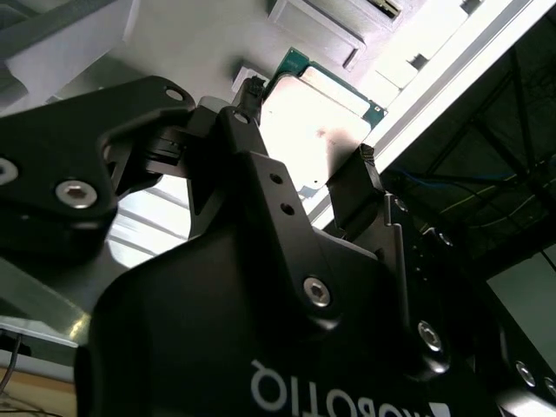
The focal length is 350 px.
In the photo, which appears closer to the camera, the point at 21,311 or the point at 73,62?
the point at 21,311

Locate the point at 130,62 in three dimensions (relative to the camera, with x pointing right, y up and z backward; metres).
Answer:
(-0.092, 0.092, -0.217)

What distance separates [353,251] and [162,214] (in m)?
0.245

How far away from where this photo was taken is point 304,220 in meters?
0.085

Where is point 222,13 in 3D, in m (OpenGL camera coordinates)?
(-0.031, 0.113, -0.199)

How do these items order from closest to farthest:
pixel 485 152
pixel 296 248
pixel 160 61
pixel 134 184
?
pixel 296 248 → pixel 134 184 → pixel 160 61 → pixel 485 152

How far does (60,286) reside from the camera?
0.199ft

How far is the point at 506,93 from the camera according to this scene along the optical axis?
3.489 ft

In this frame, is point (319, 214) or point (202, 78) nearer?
point (202, 78)

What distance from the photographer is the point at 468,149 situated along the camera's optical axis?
3.956 ft

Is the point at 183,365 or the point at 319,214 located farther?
the point at 319,214

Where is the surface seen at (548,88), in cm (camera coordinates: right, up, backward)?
(85.0, 37.2, -106.1)

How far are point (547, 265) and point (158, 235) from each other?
4.164 feet

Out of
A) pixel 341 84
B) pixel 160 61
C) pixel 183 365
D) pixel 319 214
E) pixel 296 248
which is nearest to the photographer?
pixel 183 365

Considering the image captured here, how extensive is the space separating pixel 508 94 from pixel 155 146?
1272mm

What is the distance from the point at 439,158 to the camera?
1.226 metres

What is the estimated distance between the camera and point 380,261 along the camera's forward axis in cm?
10.0

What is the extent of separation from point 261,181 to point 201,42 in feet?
0.527

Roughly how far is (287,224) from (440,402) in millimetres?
51

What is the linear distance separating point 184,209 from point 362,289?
243 mm

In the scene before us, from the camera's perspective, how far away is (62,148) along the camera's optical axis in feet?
0.230

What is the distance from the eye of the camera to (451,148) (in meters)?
1.193

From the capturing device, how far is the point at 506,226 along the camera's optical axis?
145.0 centimetres
